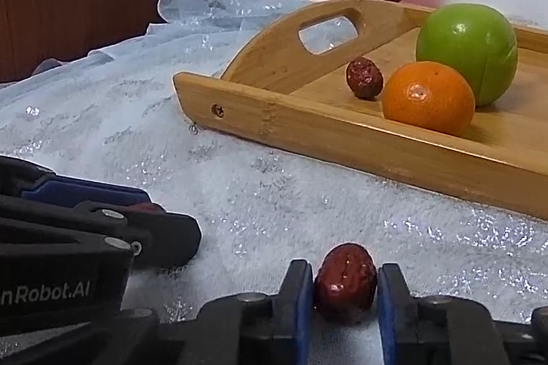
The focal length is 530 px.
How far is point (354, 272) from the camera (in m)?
0.147
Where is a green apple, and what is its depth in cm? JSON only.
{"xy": [472, 40], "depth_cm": 27.2}
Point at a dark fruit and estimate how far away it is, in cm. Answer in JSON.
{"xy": [342, 293], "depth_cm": 14.3}
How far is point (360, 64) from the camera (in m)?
0.294
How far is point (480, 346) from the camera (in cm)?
8.1
